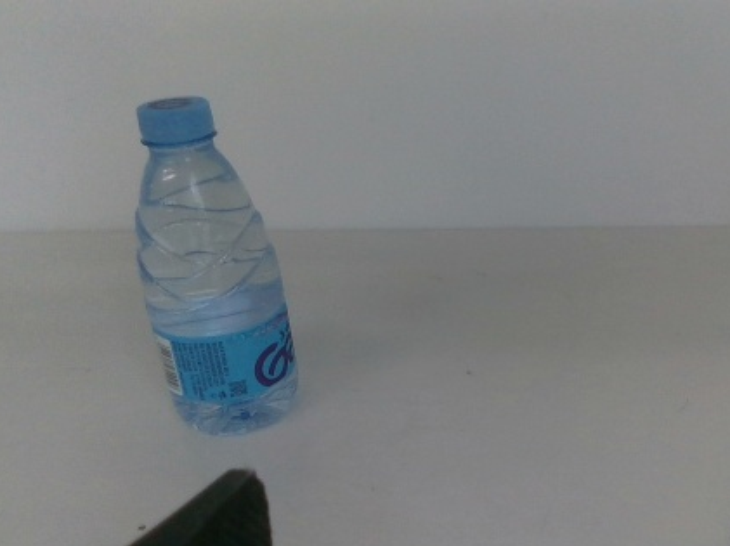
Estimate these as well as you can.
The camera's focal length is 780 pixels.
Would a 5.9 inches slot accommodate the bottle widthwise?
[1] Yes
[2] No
[1] Yes
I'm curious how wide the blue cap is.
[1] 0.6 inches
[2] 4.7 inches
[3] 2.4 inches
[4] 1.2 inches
[4] 1.2 inches
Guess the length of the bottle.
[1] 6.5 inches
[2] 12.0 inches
[1] 6.5 inches
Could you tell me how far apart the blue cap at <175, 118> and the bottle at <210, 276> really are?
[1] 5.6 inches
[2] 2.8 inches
[2] 2.8 inches
